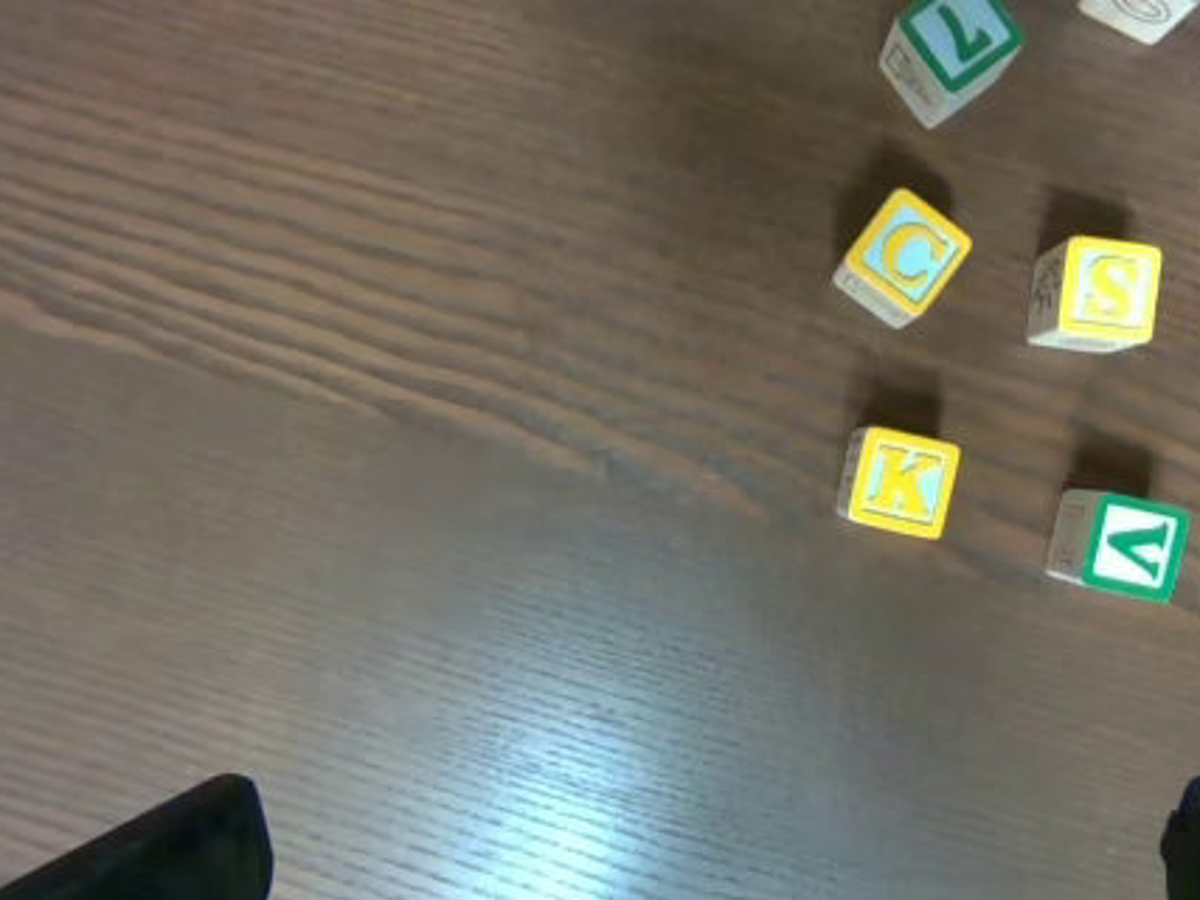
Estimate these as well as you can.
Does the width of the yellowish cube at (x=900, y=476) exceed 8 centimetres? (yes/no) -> No.
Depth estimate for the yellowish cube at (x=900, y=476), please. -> 28.5 centimetres.
